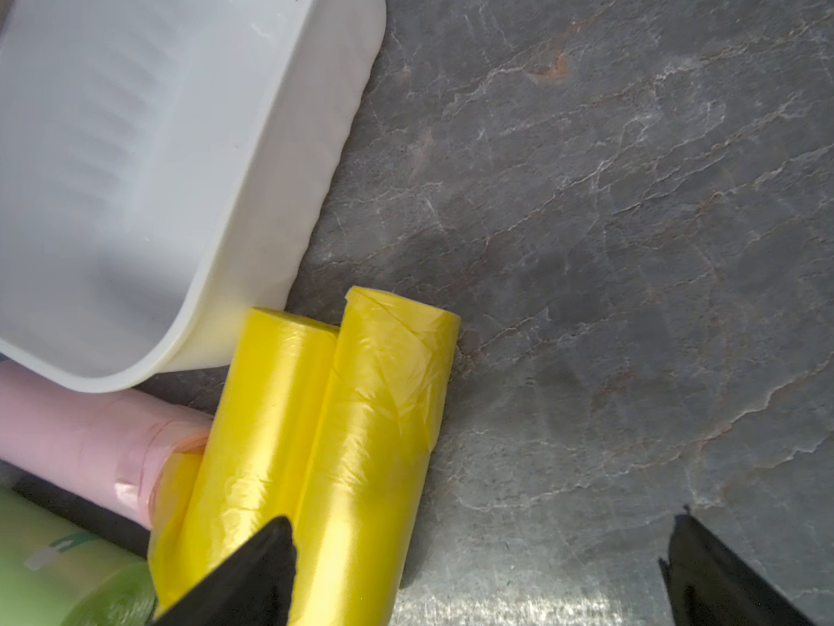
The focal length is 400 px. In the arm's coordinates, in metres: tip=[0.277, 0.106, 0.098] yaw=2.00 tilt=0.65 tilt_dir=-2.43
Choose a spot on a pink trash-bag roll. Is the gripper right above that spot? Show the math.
Pink trash-bag roll: at (95, 442)
Going straight down, the gripper lands at: (518, 470)
Error right in the image ≈ -0.176 m
Error up in the image ≈ 0.010 m
Image right, in the arm's axes = (cos(yaw), sin(yaw)) = (cos(2.00), sin(2.00)) = (-0.416, 0.909)
Image up, in the arm's axes = (-sin(yaw), cos(yaw)) = (-0.909, -0.416)
Move = error right × image right + error up × image up = -0.176 × (-0.416, 0.909) + 0.010 × (-0.909, -0.416) = (0.064, -0.164) m
New position = tip + move = (0.277, 0.106) + (0.064, -0.164) = (0.341, -0.058) m
Length of the move = √(0.064² + (-0.164)²) = 0.176 m
Lined up (within 0.02 m)? 0.176 ≥ 0.02, so no
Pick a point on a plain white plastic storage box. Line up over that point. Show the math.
Plain white plastic storage box: at (146, 155)
Going straight down, the gripper lands at: (518, 470)
Error right in the image ≈ -0.228 m
Error up in the image ≈ 0.164 m
Image right, in the arm's axes = (cos(yaw), sin(yaw)) = (cos(2.00), sin(2.00)) = (-0.416, 0.909)
Image up, in the arm's axes = (-sin(yaw), cos(yaw)) = (-0.909, -0.416)
Move = error right × image right + error up × image up = -0.228 × (-0.416, 0.909) + 0.164 × (-0.909, -0.416) = (-0.054, -0.275) m
New position = tip + move = (0.277, 0.106) + (-0.054, -0.275) = (0.223, -0.169) m
Length of the move = √((-0.054)² + (-0.275)²) = 0.280 m
Lined up already (within 0.02 m)? 0.280 ≥ 0.02, so no
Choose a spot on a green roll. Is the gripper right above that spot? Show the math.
Green roll: at (20, 580)
Going straight down, the gripper lands at: (518, 470)
Error right in the image ≈ -0.226 m
Error up in the image ≈ -0.050 m
Image right, in the arm's axes = (cos(yaw), sin(yaw)) = (cos(2.00), sin(2.00)) = (-0.416, 0.909)
Image up, in the arm's axes = (-sin(yaw), cos(yaw)) = (-0.909, -0.416)
Move = error right × image right + error up × image up = -0.226 × (-0.416, 0.909) + (-0.050) × (-0.909, -0.416) = (0.139, -0.185) m
New position = tip + move = (0.277, 0.106) + (0.139, -0.185) = (0.416, -0.079) m
Length of the move = √(0.139² + (-0.185)²) = 0.231 m
Lined up (within 0.02 m)? 0.231 ≥ 0.02, so no
